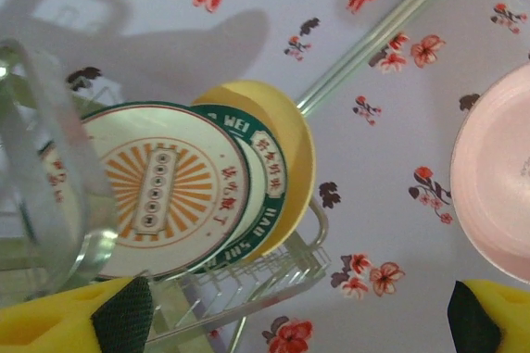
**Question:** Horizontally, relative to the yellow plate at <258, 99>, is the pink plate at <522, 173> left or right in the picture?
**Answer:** right

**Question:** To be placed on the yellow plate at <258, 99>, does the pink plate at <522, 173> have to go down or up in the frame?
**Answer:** up

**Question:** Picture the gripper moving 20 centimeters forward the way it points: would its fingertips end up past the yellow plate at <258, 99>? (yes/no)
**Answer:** no

